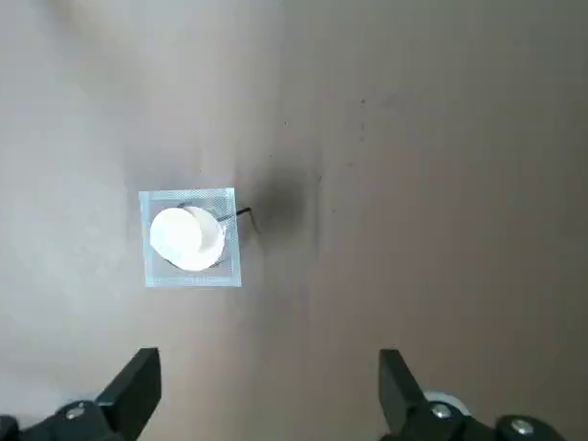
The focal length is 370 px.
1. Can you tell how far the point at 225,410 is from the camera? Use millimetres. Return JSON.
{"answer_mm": 636}
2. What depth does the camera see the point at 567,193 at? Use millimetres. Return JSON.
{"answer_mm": 558}
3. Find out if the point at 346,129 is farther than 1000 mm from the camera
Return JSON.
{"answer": false}
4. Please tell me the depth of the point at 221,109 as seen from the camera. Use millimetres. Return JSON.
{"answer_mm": 581}
